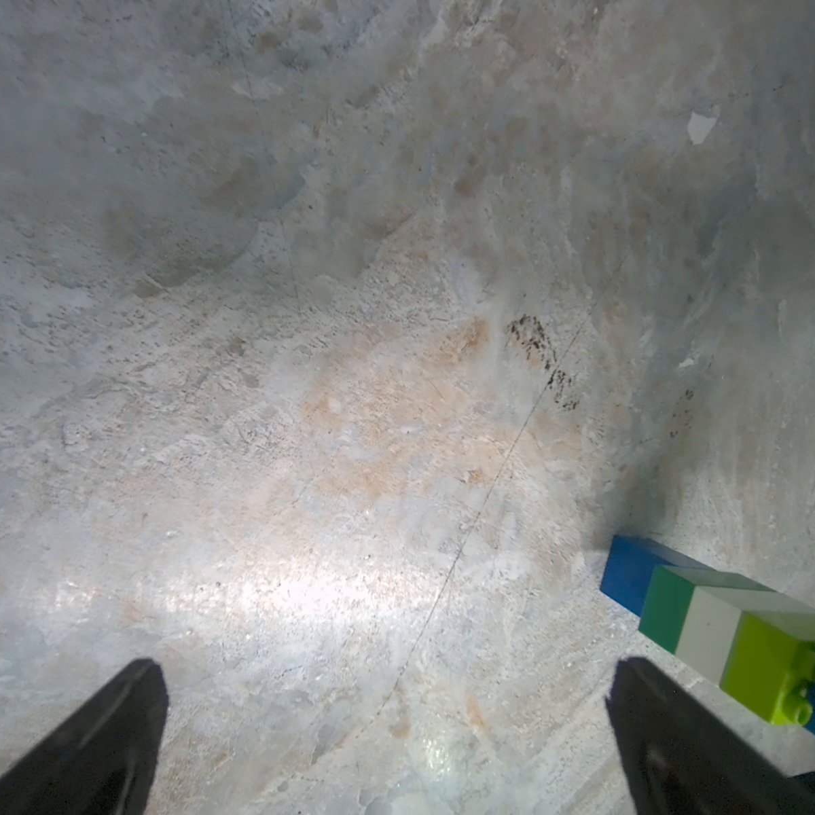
left shift needed to align gripper with the green block located at (674, 581)? No
How far does the green block located at (674, 581) lie from the point of view of this shot? Answer in a sentence. The green block located at (674, 581) is at a depth of 20.9 centimeters.
